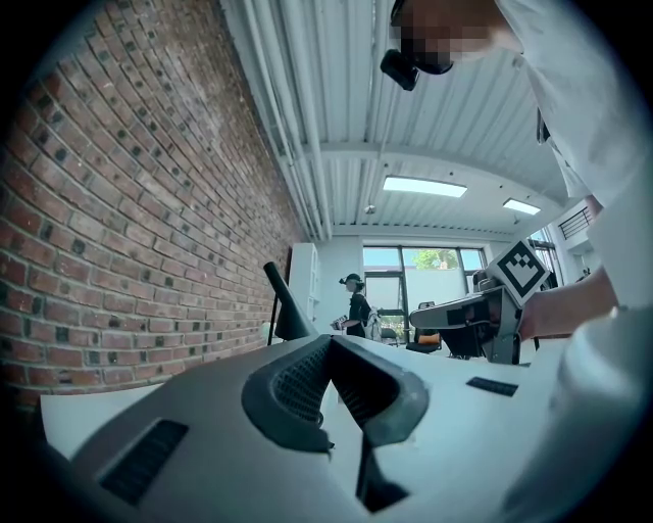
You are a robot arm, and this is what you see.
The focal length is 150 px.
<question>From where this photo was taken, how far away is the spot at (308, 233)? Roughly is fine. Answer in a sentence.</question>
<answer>The spot at (308, 233) appears at a camera distance of 3.0 m.</answer>
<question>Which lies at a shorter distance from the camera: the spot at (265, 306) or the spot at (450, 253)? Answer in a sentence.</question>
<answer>Out of the spot at (265, 306) and the spot at (450, 253), closest to the camera is the spot at (265, 306).</answer>
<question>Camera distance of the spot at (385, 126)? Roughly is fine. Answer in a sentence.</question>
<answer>The spot at (385, 126) lies at roughly 1.2 m from the camera.</answer>
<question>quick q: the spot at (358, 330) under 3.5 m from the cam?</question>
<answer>yes</answer>
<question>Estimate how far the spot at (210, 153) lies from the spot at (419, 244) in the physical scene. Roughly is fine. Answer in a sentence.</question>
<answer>Measured in 3D, the distance from the spot at (419, 244) to the spot at (210, 153) is 3.9 m.</answer>
